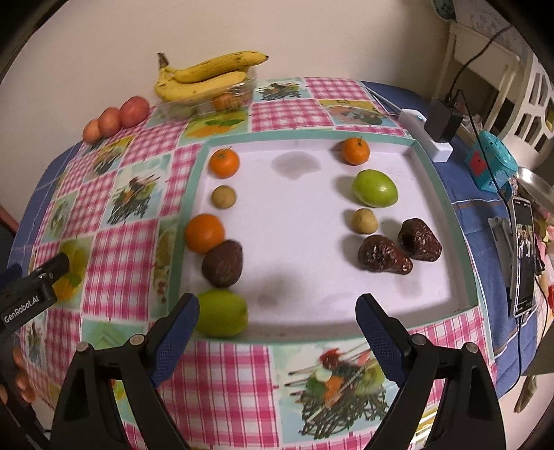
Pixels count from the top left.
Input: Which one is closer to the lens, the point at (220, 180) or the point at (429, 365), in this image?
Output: The point at (429, 365)
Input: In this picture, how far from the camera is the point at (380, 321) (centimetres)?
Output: 7.8 centimetres
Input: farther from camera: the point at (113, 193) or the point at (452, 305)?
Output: The point at (113, 193)
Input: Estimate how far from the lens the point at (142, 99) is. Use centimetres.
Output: 33.9 centimetres
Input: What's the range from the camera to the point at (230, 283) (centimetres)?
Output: 17.0 centimetres
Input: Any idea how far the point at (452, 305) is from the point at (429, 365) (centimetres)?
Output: 17.2 centimetres
